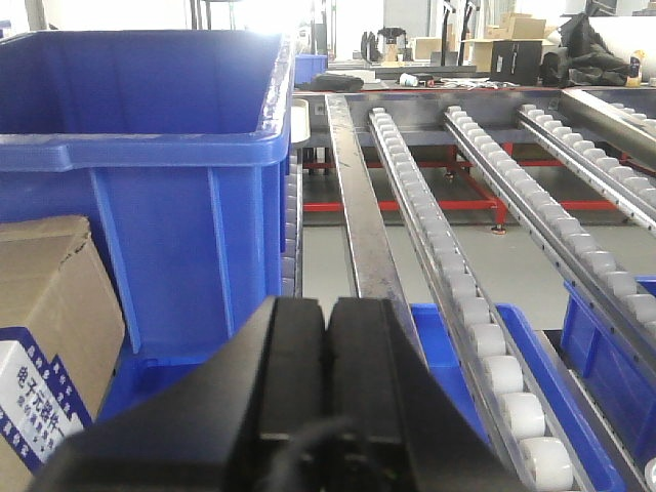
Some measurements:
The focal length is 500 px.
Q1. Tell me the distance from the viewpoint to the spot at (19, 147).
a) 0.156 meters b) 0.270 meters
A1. b

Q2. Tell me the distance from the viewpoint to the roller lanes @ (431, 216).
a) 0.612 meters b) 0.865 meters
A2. a

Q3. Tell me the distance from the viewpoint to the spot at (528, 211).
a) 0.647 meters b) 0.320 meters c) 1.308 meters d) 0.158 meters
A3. a

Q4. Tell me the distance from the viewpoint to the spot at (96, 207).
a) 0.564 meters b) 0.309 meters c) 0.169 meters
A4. b

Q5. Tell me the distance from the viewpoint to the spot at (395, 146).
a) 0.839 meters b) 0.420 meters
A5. a

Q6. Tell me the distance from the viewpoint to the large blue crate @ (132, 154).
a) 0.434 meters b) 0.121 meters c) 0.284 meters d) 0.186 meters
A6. c

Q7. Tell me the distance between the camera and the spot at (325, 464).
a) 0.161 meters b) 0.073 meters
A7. b

